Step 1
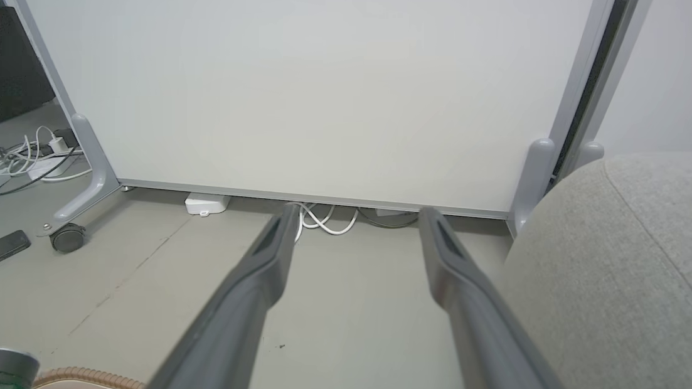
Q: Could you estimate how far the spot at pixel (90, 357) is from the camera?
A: ~18.8 in
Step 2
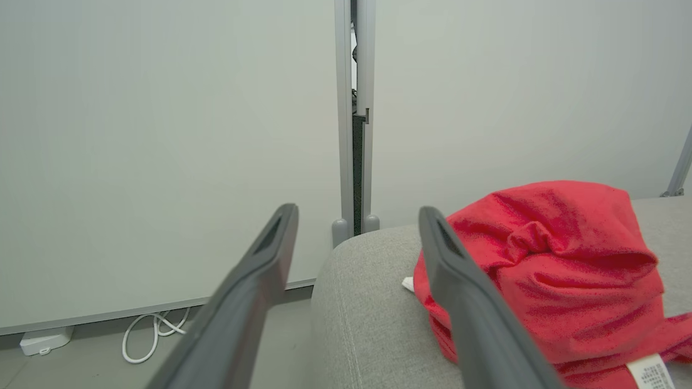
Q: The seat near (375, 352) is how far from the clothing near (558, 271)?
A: ~6.7 in
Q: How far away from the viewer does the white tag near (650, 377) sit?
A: ~7.7 in
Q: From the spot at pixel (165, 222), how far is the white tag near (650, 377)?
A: ~30.0 in
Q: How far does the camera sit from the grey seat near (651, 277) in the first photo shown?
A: ~6.4 in
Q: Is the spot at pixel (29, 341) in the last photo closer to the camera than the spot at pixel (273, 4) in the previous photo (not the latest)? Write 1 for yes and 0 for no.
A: 0
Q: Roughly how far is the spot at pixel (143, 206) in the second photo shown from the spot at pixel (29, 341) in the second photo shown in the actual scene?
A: ~17.7 in
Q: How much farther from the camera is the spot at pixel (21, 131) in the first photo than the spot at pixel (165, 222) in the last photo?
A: 27.9 in
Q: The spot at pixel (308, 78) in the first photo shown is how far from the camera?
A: ~21.3 in
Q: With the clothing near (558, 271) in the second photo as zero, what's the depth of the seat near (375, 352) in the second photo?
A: ~3.5 in
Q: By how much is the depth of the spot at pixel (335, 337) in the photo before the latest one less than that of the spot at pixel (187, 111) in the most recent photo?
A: 4.0 in
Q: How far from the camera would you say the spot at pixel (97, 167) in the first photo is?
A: ~29.5 in
